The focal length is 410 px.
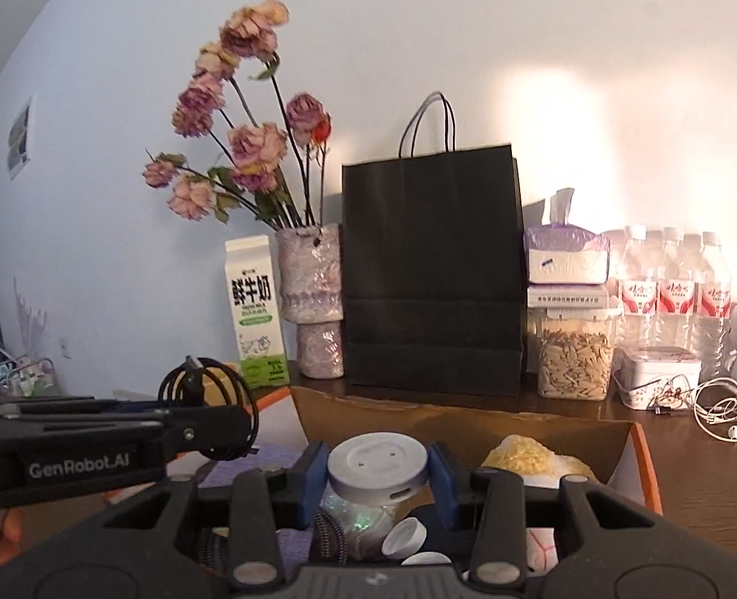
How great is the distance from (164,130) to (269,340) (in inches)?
25.95

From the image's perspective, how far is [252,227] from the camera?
0.797 meters

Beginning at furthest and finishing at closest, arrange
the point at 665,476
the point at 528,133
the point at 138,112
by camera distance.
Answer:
the point at 138,112
the point at 528,133
the point at 665,476

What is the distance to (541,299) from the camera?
1.449ft

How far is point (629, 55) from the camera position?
45.7 centimetres

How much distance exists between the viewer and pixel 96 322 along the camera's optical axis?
45.06 inches

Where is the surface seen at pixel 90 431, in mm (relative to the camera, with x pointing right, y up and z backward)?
(-82, -35, -96)

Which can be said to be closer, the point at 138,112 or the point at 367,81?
the point at 367,81

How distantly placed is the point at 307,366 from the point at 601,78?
654mm

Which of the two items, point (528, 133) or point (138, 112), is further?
point (138, 112)

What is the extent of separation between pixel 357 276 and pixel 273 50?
0.335 meters

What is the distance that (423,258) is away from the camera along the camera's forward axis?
1.795ft

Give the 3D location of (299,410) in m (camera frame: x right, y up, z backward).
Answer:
(-0.071, -0.111, -0.404)

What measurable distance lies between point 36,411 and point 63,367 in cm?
164.6

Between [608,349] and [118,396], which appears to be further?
[118,396]

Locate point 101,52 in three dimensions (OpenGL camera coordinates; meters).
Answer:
(-0.895, 0.877, -0.995)

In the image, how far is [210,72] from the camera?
1.644 ft

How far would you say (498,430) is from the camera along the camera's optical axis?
0.311m

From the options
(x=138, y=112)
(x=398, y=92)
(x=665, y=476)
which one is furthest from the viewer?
(x=138, y=112)

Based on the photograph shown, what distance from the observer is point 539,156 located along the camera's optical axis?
550 millimetres

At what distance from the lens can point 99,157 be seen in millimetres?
1027

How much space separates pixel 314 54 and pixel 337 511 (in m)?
0.743

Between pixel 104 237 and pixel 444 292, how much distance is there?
1.049 m
